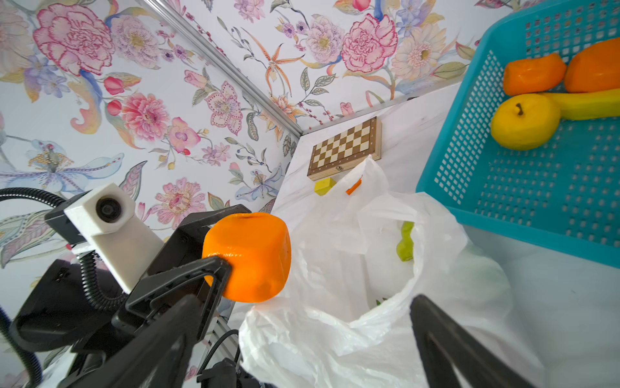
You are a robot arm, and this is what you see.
Measured from the camera, is the spot at pixel (460, 321) farther than the spot at pixel (453, 330)? Answer: Yes
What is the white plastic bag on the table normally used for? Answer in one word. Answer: Carrying
Compute the depth of the spot at pixel (300, 71) in camera coordinates. I need it in m. Answer: 0.712 meters
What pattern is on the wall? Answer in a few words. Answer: Colorful flowers and leaves
What distance is there between the spot at pixel (492, 345) and the round orange fruit at (247, 257)? I need it in m. Answer: 0.270 meters
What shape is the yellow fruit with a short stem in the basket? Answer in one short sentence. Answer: It is round.
